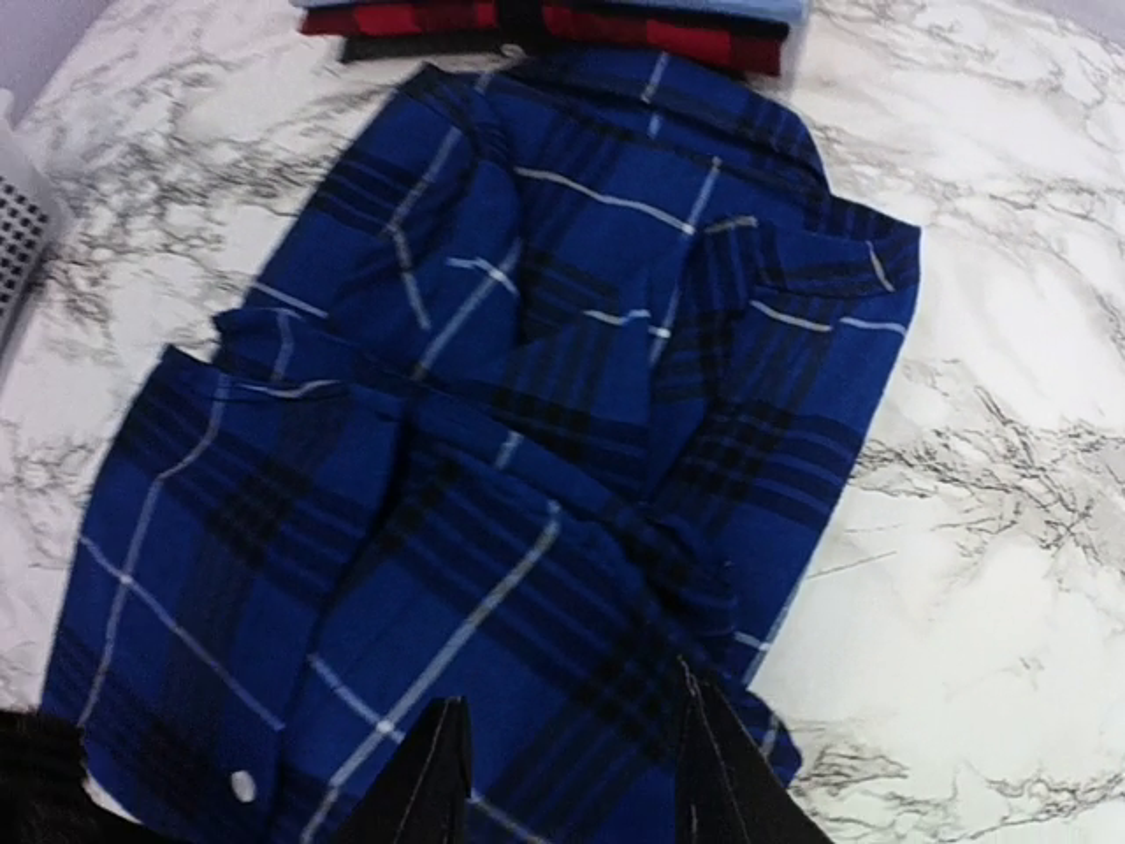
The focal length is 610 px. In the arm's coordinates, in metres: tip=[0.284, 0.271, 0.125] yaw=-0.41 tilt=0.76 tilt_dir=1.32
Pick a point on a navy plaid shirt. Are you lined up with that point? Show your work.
Navy plaid shirt: pixel (514, 443)
Spot straight below the gripper: (592, 670)
Offset right in the image ≈ -0.024 m
Offset up in the image ≈ 0.072 m
Image right, in the arm's axes = (cos(yaw), sin(yaw)) = (cos(-0.41), sin(-0.41)) = (0.917, -0.399)
Image up, in the arm's axes = (-sin(yaw), cos(yaw)) = (0.399, 0.917)
Move = offset right * image right + offset up * image up = -0.024 * (0.917, -0.399) + 0.072 * (0.399, 0.917) = (0.007, 0.076) m
Target = tip + move = (0.284, 0.271) + (0.007, 0.076) = (0.291, 0.347) m
Length of the move = sqrt(0.007^2 + 0.076^2) = 0.076 m
Lined up (within 0.02 m)? 0.076 >= 0.02, so no
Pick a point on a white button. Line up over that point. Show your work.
White button: pixel (243, 786)
Spot straight below the gripper: (592, 670)
Offset right in the image ≈ -0.128 m
Offset up in the image ≈ -0.054 m
Image right, in the arm's axes = (cos(yaw), sin(yaw)) = (cos(-0.41), sin(-0.41)) = (0.917, -0.399)
Image up, in the arm's axes = (-sin(yaw), cos(yaw)) = (0.399, 0.917)
Move = offset right * image right + offset up * image up = -0.128 * (0.917, -0.399) + (-0.054) * (0.399, 0.917) = (-0.139, 0.002) m
Target = tip + move = (0.284, 0.271) + (-0.139, 0.002) = (0.145, 0.273) m
Length of the move = sqrt((-0.139)^2 + 0.002^2) = 0.139 m
Lined up before the move (within 0.02 m)? 0.139 >= 0.02, so no
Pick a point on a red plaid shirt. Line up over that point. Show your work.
Red plaid shirt: pixel (712, 39)
Spot straight below the gripper: (592, 670)
Offset right in the image ≈ 0.065 m
Offset up in the image ≈ 0.252 m
Image right, in the arm's axes = (cos(yaw), sin(yaw)) = (cos(-0.41), sin(-0.41)) = (0.917, -0.399)
Image up, in the arm's axes = (-sin(yaw), cos(yaw)) = (0.399, 0.917)
Move = offset right * image right + offset up * image up = 0.065 * (0.917, -0.399) + 0.252 * (0.399, 0.917) = (0.160, 0.205) m
Target = tip + move = (0.284, 0.271) + (0.160, 0.205) = (0.444, 0.476) m
Length of the move = sqrt(0.160^2 + 0.205^2) = 0.260 m
Lined up before the move (within 0.02 m)? 0.260 >= 0.02, so no
